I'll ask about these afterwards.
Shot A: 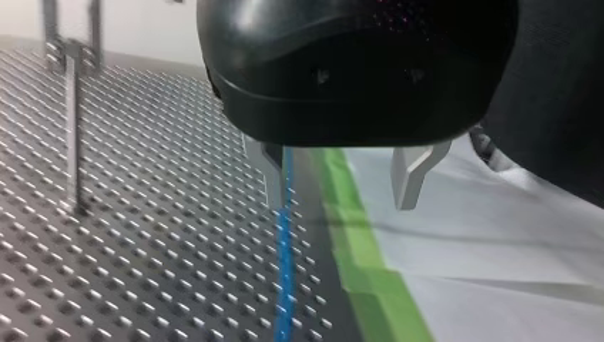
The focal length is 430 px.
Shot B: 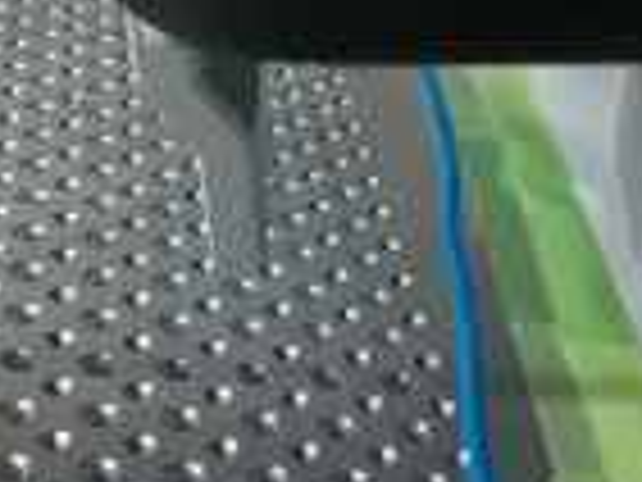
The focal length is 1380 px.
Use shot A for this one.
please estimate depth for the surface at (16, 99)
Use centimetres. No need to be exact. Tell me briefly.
The camera depth at the surface at (16, 99) is 45 cm.

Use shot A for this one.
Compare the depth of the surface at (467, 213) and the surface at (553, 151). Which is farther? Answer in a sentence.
Between the surface at (467, 213) and the surface at (553, 151), the one lying at greater depth is the surface at (553, 151).

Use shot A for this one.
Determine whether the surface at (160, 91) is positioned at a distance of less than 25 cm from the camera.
No.

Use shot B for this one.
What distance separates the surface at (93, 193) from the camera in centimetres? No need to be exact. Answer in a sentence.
Seen from the camera, the surface at (93, 193) lies at a depth of 43 cm.

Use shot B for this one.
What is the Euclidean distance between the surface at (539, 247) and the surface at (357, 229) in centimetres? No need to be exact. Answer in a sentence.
The vector from the surface at (539, 247) to the surface at (357, 229) has a length of 6 cm.

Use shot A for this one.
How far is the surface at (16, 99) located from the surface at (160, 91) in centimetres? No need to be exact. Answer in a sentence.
The direct distance between the surface at (16, 99) and the surface at (160, 91) works out to 15 cm.

